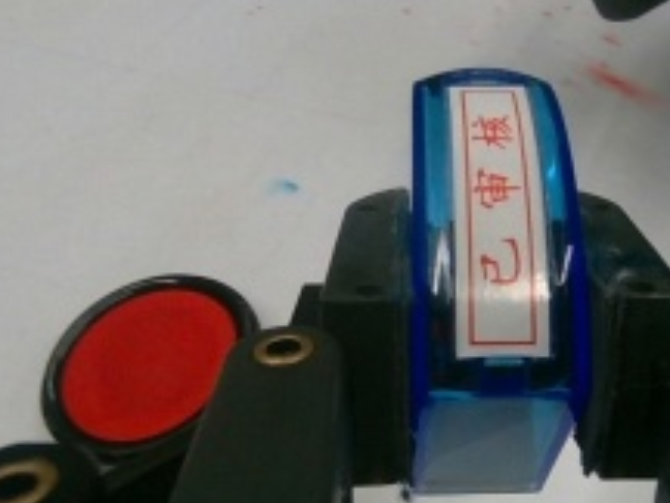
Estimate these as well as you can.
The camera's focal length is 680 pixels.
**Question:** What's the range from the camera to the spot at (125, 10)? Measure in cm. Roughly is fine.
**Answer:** about 39 cm

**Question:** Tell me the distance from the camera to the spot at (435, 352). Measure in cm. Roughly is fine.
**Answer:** about 8 cm

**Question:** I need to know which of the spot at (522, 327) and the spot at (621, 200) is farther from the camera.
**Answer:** the spot at (621, 200)

